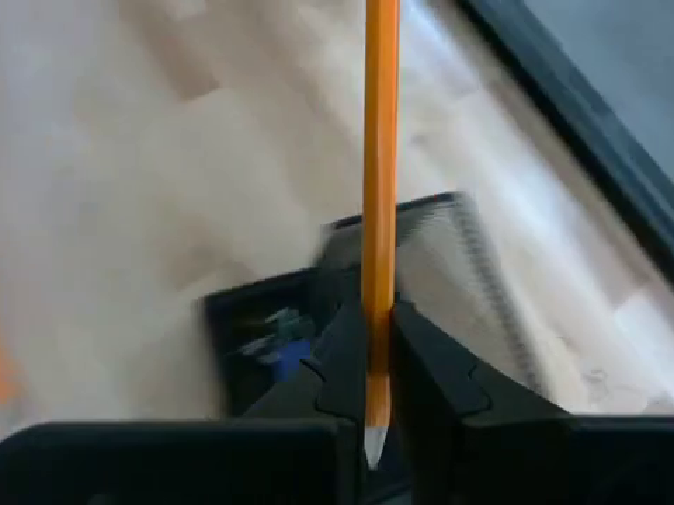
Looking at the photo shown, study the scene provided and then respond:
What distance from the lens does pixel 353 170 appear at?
11.30 inches

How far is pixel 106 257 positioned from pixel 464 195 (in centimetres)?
21.6

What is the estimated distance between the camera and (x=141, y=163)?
259 millimetres

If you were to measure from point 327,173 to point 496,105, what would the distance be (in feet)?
0.454

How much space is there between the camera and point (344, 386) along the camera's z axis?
6.7 centimetres

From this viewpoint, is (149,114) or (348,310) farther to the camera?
(149,114)

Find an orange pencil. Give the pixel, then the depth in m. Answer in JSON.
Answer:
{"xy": [382, 156], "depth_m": 0.096}

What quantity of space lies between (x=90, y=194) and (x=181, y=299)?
7.7 centimetres

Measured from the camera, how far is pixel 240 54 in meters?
0.293

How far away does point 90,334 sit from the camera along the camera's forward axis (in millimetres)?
229

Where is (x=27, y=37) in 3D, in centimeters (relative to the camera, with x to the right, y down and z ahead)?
(-18.0, -12.6, 26.5)

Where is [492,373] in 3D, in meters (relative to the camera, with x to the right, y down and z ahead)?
(0.024, 0.019, 0.070)

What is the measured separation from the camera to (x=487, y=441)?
0.051 meters

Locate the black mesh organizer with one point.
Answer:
(318,316)

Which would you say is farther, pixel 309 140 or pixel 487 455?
pixel 309 140

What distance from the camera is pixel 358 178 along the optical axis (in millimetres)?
286

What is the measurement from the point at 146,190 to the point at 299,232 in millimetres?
88

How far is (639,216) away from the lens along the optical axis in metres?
0.299
